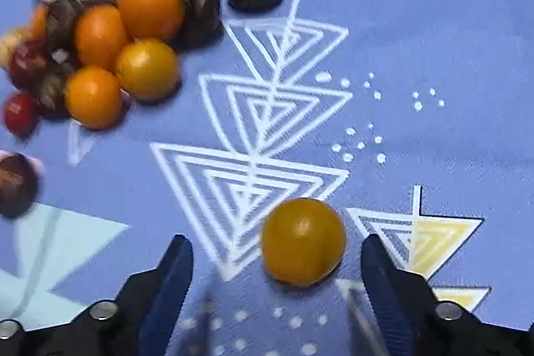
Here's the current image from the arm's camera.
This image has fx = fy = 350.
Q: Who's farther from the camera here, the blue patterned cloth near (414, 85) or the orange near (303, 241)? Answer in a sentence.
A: Between the orange near (303, 241) and the blue patterned cloth near (414, 85), the one that lies farther from the camera is the blue patterned cloth.
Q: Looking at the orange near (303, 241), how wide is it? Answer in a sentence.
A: A grasp on the orange near (303, 241) requires a jaw opening of about 3.4 cm.
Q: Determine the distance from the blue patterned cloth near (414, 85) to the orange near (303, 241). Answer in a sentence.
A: From the blue patterned cloth near (414, 85) to the orange near (303, 241) it is 12.2 cm.
